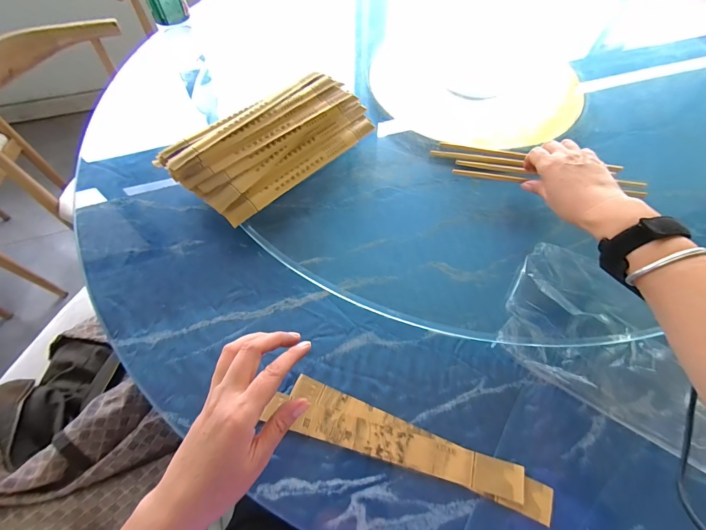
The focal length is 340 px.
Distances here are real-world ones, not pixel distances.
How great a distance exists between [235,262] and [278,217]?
3.23 inches

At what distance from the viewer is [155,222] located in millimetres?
466

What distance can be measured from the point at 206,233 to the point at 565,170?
45.4 cm

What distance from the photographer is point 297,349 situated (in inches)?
11.53

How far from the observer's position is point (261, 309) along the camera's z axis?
409 mm

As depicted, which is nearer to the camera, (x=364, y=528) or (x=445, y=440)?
(x=364, y=528)

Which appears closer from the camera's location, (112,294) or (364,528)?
(364,528)

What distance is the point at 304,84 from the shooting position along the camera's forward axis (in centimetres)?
48.4

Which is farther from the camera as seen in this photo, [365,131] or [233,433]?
[365,131]

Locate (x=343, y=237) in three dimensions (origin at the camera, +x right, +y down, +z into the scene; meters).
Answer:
(-0.013, -0.037, 0.450)

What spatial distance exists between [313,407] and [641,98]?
2.342ft

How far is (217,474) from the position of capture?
23.8cm

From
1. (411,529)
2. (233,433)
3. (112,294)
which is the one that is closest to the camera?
(233,433)

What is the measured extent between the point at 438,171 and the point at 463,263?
14.1 cm

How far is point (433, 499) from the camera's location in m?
0.31

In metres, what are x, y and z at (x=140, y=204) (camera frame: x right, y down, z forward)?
(-0.302, -0.086, 0.477)

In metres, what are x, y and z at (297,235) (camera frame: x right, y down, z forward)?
(-0.073, -0.039, 0.441)

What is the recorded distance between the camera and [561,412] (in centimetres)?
34.9

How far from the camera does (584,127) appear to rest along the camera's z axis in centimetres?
53.6

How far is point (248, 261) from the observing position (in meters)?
0.44

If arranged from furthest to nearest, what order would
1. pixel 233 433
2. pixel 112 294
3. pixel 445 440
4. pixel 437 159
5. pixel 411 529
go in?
1. pixel 437 159
2. pixel 112 294
3. pixel 445 440
4. pixel 411 529
5. pixel 233 433

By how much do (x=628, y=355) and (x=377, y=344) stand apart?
0.27 m

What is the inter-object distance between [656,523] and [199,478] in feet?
1.29
